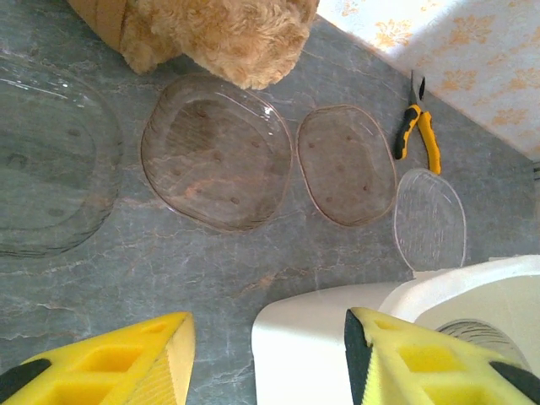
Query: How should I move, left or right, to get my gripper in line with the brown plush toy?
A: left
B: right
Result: A
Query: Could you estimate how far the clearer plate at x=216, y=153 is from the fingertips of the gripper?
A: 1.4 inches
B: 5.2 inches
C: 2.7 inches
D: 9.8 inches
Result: D
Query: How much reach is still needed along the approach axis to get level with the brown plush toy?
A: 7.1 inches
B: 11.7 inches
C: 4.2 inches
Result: A
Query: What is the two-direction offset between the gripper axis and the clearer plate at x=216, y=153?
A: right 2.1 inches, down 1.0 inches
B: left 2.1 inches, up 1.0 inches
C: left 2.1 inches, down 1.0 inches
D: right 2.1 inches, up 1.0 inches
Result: C
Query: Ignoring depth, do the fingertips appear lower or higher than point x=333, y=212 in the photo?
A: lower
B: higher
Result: A
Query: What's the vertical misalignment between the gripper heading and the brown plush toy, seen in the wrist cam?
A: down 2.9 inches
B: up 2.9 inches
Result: B
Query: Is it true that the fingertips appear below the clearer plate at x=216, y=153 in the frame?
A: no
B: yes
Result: B
